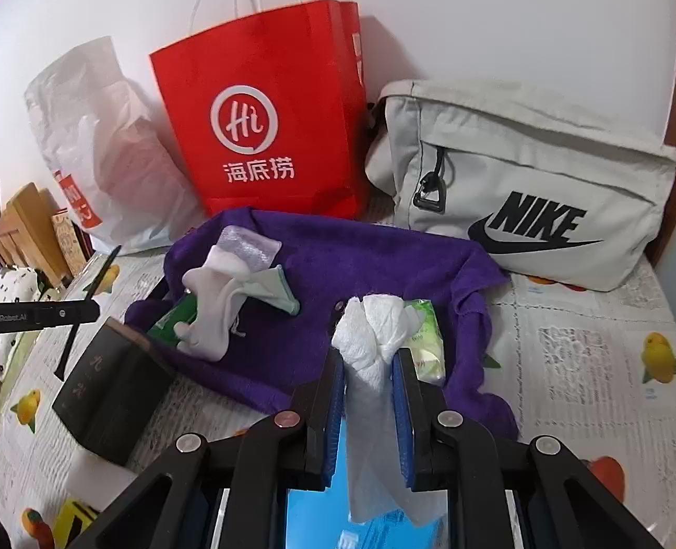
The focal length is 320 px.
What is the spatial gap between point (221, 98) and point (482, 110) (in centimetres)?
27.1

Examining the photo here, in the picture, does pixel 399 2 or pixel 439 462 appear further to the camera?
pixel 399 2

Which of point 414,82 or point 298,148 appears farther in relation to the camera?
point 298,148

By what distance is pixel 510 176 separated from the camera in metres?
0.25

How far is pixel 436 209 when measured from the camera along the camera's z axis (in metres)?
0.30

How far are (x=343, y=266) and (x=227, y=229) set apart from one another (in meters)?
0.16

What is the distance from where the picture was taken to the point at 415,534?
0.12m

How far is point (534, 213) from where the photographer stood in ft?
0.84

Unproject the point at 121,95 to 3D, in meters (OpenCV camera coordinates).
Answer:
(-0.291, -0.231, 0.301)

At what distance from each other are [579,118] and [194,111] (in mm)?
422

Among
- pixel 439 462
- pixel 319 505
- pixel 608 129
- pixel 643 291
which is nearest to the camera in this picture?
pixel 439 462

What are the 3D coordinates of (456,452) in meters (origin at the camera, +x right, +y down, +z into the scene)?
(0.026, 0.041, 0.062)

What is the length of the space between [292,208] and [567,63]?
0.42m

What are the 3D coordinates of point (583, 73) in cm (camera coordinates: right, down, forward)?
(32.3, -27.7, 27.3)

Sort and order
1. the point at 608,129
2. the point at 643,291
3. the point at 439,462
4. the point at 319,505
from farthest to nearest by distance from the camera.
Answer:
the point at 643,291, the point at 608,129, the point at 319,505, the point at 439,462

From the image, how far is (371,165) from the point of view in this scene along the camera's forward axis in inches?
13.78

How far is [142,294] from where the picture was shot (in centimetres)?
38.0

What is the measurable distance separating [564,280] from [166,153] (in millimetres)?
549

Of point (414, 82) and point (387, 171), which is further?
point (387, 171)

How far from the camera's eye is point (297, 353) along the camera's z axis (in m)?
0.28

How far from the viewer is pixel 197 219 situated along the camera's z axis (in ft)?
1.49

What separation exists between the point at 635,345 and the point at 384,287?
11.14 inches

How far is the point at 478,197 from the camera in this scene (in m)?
0.27
